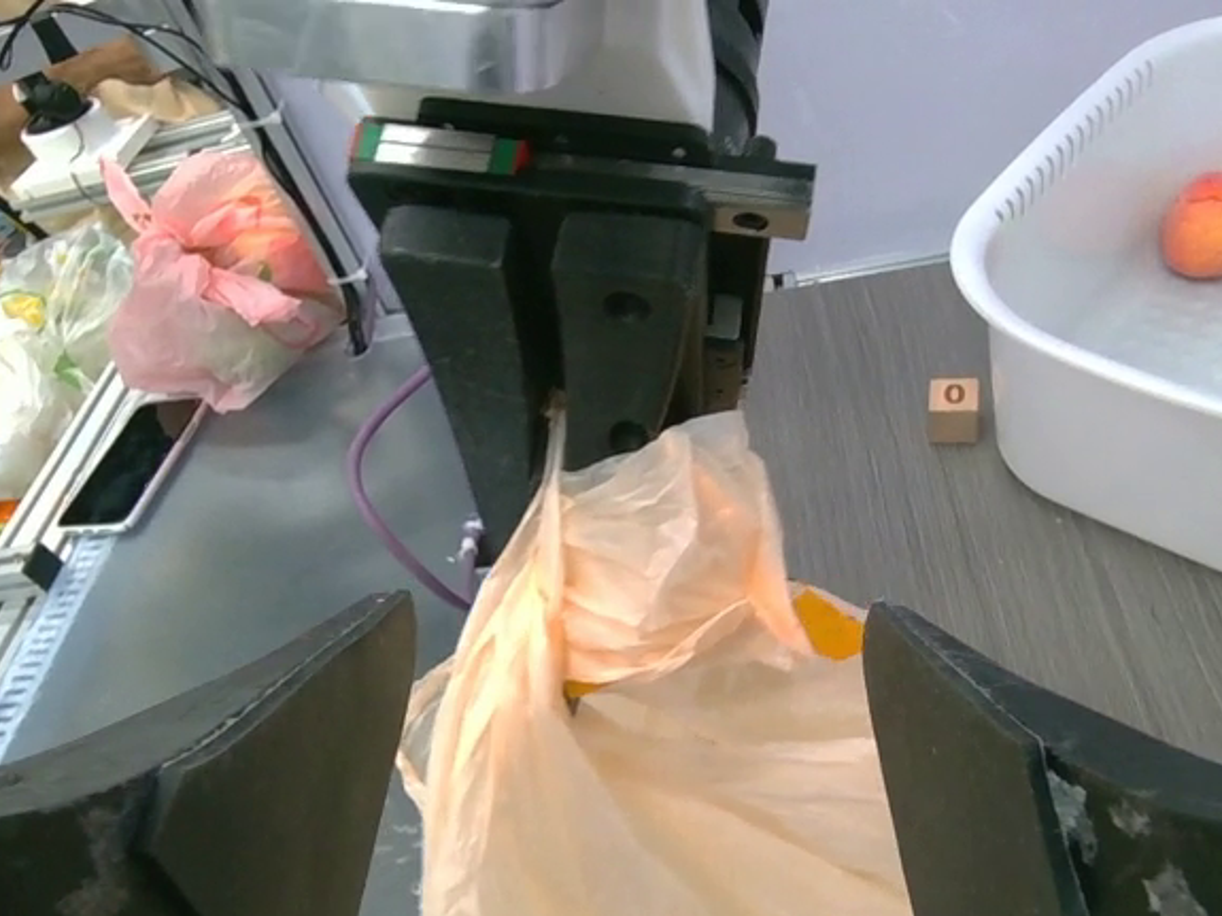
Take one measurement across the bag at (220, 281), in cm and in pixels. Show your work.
Physical span ≈ 15.6 cm
Endpoints: (132, 286), (325, 277)
Span in pixels = √((325 − 132)² + (286 − 277)²) = 193 px
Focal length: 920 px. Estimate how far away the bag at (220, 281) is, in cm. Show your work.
Depth = focal length × physical span ÷ span in pixels = 920 × 15.6 ÷ 193 = 74.4 cm
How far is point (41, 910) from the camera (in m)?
0.06
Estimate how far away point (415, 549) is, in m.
0.65
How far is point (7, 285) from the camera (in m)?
1.02
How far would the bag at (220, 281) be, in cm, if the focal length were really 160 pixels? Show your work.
Depth = focal length × physical span ÷ span in pixels = 160 × 15.6 ÷ 193 = 12.9 cm
